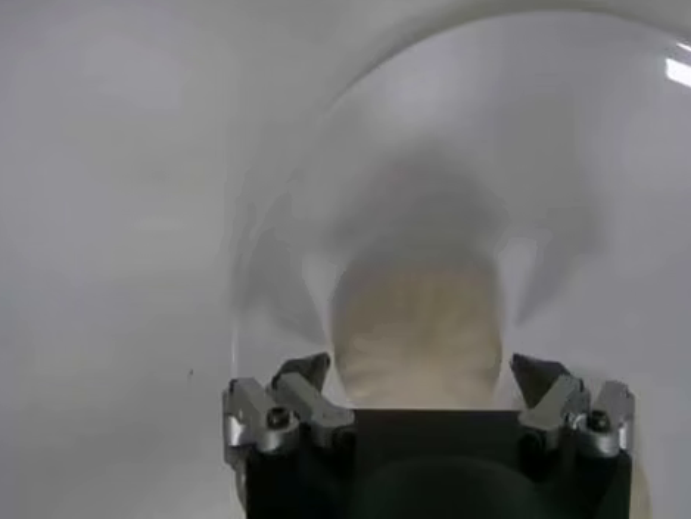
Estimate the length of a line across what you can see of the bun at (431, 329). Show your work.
Actual span: about 9.0 cm
Edges: (332, 329), (500, 329)
Span in the image = 500 - 332 = 168 px
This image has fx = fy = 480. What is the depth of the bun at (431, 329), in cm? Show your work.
Depth = focal length * actual span / span in the image = 480 * 9.0 / 168 = 25.7 cm
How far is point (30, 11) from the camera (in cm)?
23.9
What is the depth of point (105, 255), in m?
0.24
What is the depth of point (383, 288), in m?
0.25
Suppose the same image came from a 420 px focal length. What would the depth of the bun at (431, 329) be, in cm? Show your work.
Depth = focal length * actual span / span in the image = 420 * 9.0 / 168 = 22.5 cm
